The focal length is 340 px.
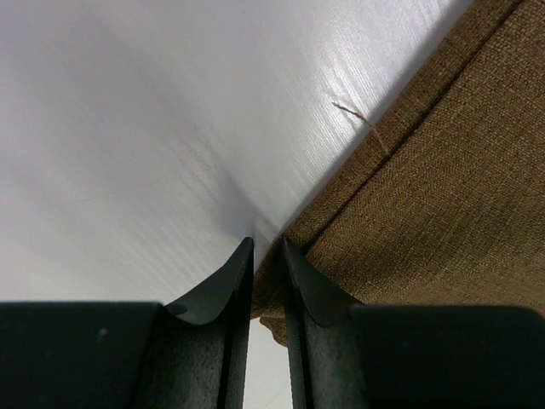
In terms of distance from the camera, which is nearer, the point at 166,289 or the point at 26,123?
the point at 26,123

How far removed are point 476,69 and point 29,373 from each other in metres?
0.13

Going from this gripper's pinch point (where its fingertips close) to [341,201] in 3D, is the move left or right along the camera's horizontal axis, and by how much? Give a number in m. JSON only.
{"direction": "right", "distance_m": 0.031}

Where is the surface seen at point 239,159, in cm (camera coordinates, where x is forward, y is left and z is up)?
(13.1, 1.3, 1.8)

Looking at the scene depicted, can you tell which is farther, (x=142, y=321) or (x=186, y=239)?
(x=186, y=239)

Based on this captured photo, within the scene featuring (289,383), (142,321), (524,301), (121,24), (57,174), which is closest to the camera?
(142,321)

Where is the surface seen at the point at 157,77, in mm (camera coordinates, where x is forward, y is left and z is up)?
(117, 41, 45)

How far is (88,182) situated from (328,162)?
0.10 metres

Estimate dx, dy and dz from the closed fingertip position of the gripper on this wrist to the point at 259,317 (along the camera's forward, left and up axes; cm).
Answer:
(1.7, 0.4, -3.7)

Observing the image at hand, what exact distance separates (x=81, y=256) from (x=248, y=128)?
10.1cm

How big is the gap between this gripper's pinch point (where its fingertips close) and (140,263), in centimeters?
6.1

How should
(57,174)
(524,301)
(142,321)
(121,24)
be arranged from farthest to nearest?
(524,301) > (57,174) > (121,24) > (142,321)

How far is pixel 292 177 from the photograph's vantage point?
13.5 cm

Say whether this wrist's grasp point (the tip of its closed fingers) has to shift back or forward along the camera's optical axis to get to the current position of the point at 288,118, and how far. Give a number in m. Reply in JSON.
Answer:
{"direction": "back", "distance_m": 0.026}

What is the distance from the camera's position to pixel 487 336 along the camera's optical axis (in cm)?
3.2

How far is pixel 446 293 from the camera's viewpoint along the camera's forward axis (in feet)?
0.51

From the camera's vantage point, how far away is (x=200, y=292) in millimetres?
87

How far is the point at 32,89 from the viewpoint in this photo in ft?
0.39

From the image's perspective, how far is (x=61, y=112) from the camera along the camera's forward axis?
0.12 metres

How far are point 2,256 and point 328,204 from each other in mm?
153

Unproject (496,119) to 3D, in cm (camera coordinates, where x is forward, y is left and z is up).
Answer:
(11.8, -7.9, 3.1)

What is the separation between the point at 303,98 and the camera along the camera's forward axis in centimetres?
12.0

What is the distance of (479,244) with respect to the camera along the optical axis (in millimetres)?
140

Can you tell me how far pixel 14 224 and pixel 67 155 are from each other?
0.05m

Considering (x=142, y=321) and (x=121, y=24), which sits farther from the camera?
(x=121, y=24)

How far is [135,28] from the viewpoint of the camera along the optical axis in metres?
0.11

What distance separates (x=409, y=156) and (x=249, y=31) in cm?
7.2
